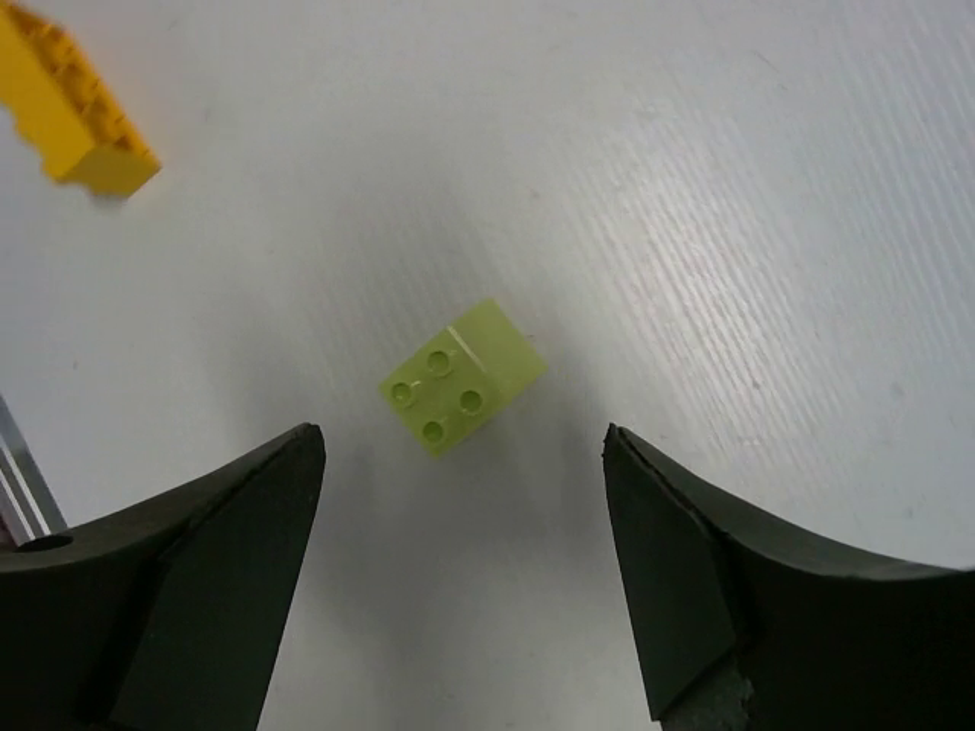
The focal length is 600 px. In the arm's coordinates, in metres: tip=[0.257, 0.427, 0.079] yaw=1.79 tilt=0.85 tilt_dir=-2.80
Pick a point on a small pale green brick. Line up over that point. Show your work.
Small pale green brick: pixel (479, 361)
Going straight down, the gripper lands at: (488, 418)
Offset right in the picture: about -0.004 m
Offset up in the picture: about 0.018 m
Picture right, in the arm's axes = (cos(yaw), sin(yaw)) = (cos(1.79), sin(1.79)) = (-0.217, 0.976)
Picture up, in the arm's axes = (-sin(yaw), cos(yaw)) = (-0.976, -0.217)
Move = offset right * picture right + offset up * picture up = -0.004 * (-0.217, 0.976) + 0.018 * (-0.976, -0.217) = (-0.017, -0.008) m
New position = tip + move = (0.257, 0.427) + (-0.017, -0.008) = (0.240, 0.419) m
Length of the move = sqrt((-0.017)^2 + (-0.008)^2) = 0.019 m
Lined up to begin with (within 0.02 m)? 0.019 < 0.02, so yes
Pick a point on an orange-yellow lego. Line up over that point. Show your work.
Orange-yellow lego: pixel (66, 113)
Going straight down, the gripper lands at: (488, 418)
Offset right in the picture: about -0.139 m
Offset up in the picture: about 0.100 m
Picture right, in the arm's axes = (cos(yaw), sin(yaw)) = (cos(1.79), sin(1.79)) = (-0.217, 0.976)
Picture up, in the arm's axes = (-sin(yaw), cos(yaw)) = (-0.976, -0.217)
Move = offset right * picture right + offset up * picture up = -0.139 * (-0.217, 0.976) + 0.100 * (-0.976, -0.217) = (-0.067, -0.157) m
New position = tip + move = (0.257, 0.427) + (-0.067, -0.157) = (0.190, 0.270) m
Length of the move = sqrt((-0.067)^2 + (-0.157)^2) = 0.171 m
Lined up to begin with (within 0.02 m)? 0.171 >= 0.02, so no
